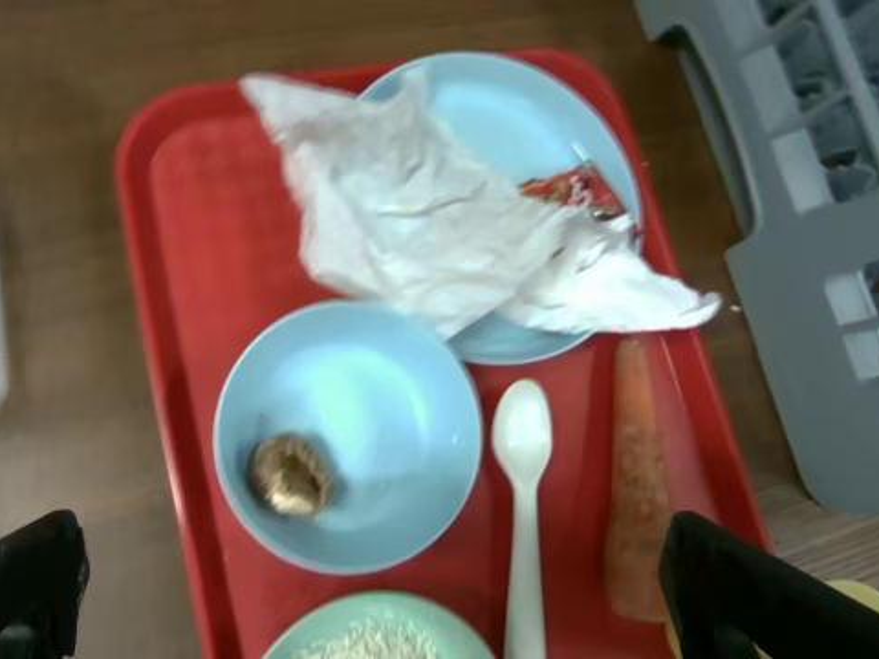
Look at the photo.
**Question:** Which half of the picture would contain the part of the large grey pegged plastic crate located at (826, 75), left or right, after a flip that keeps the top and bottom edges where they are?
**Answer:** Left.

**Question:** Compared with the right side of the image, does the left side show more or less of the large grey pegged plastic crate located at (826, 75)?
**Answer:** Less.

